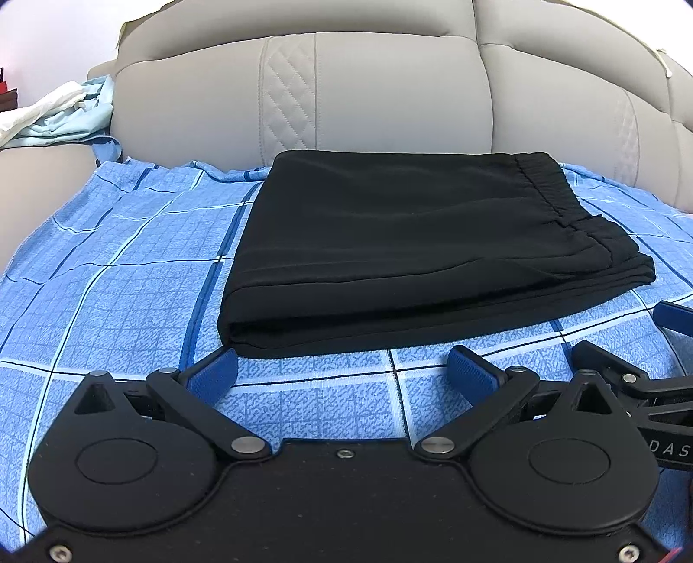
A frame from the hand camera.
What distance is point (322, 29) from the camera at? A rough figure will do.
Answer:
~422 millimetres.
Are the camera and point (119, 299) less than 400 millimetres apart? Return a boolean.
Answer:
True
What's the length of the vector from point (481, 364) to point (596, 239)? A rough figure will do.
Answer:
~173 millimetres.
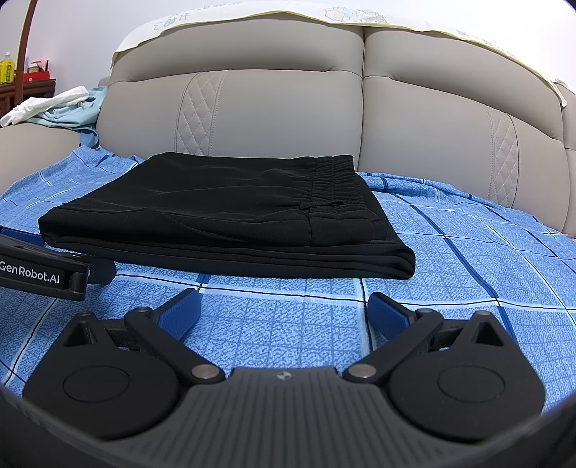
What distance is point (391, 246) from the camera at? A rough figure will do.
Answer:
~185 millimetres.
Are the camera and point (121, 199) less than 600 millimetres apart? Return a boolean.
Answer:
True
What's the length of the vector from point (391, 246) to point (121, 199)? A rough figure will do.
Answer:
~259 millimetres.
